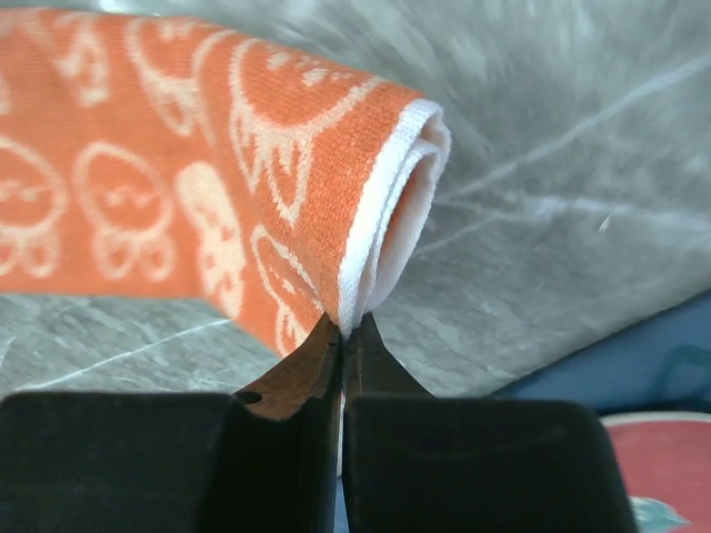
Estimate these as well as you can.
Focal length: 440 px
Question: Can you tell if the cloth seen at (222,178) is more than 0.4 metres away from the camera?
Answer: No.

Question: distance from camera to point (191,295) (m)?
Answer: 0.219

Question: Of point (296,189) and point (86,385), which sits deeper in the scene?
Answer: point (86,385)

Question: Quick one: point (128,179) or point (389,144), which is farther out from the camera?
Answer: point (128,179)

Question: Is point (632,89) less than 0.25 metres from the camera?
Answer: Yes.

